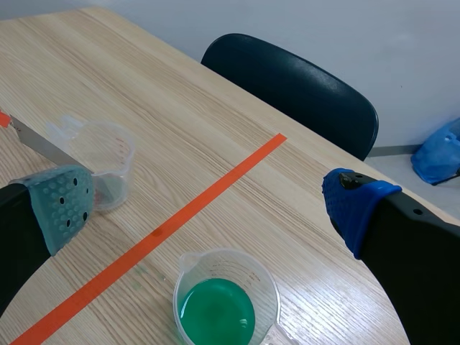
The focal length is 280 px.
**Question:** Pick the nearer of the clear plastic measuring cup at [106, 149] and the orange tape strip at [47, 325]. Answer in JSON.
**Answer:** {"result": "orange tape strip"}

